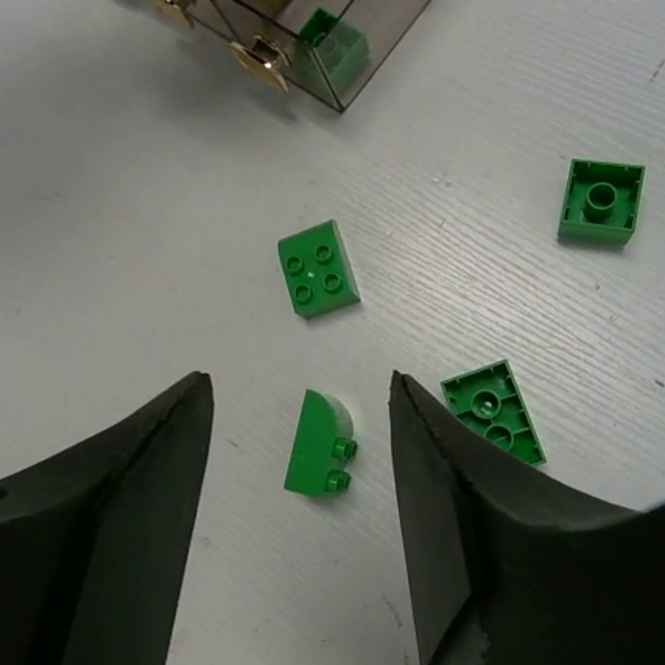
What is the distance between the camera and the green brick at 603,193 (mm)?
281mm
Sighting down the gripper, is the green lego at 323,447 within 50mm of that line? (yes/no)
no
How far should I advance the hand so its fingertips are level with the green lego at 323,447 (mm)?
50mm
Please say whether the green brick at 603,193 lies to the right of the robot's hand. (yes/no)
yes
